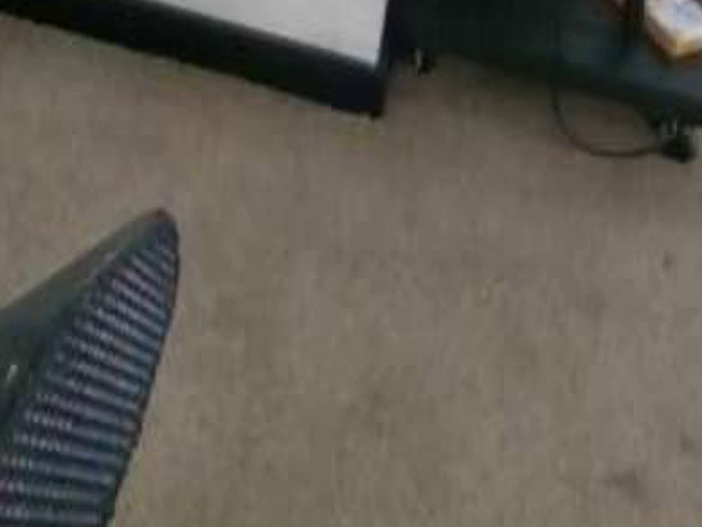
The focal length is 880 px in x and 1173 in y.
Next: depth of point (215, 78) minus depth of point (620, 369).
approx. 150 mm
Quick one: depth of point (539, 425)?
approx. 756 mm
How far does the camera sit from point (44, 423)?
approx. 91 mm
